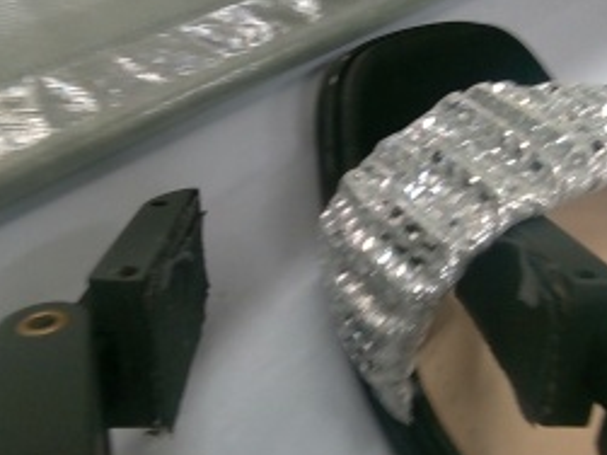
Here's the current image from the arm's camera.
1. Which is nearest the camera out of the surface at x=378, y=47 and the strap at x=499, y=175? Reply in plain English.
Between the surface at x=378, y=47 and the strap at x=499, y=175, the one more in the foreground is the strap at x=499, y=175.
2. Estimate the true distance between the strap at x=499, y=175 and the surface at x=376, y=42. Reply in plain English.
distance from the strap at x=499, y=175 to the surface at x=376, y=42 is roughly 7.0 centimeters
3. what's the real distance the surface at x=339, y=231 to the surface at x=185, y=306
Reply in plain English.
As the crow flies, the surface at x=339, y=231 to the surface at x=185, y=306 is 3.0 centimeters.
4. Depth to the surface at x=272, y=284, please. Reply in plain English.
From the viewpoint of this photo, the surface at x=272, y=284 is 11.9 centimeters away.
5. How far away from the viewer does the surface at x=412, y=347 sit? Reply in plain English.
The camera's distance to the surface at x=412, y=347 comes out to 8.8 centimeters.
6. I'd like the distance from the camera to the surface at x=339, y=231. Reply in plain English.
Measured from the camera, the surface at x=339, y=231 is 9.6 centimeters away.
